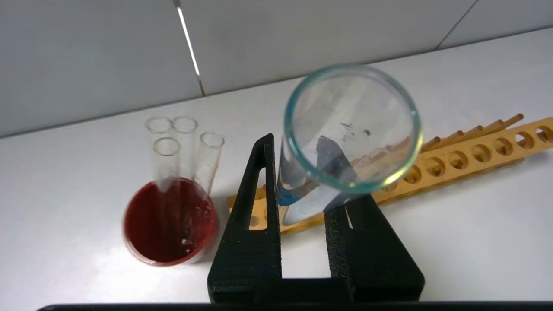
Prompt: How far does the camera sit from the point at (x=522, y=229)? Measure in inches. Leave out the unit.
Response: 14.4

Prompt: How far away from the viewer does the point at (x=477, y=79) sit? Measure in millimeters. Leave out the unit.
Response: 456

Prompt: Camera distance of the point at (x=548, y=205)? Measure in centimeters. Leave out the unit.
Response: 38.0

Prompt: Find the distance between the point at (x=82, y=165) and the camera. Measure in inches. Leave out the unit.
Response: 14.5

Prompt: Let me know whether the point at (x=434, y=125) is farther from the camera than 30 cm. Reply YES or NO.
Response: YES

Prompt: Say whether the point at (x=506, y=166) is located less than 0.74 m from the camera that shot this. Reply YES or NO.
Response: YES

